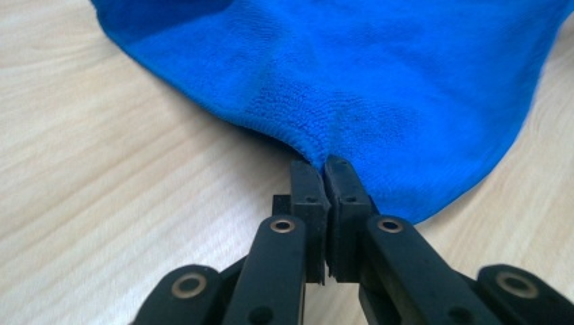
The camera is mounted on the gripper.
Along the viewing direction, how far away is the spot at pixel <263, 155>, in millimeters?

157

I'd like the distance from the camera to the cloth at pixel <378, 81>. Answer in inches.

7.5

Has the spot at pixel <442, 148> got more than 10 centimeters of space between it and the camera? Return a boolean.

True

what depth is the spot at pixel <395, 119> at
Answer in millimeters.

169

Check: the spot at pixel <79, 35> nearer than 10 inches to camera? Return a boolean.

True

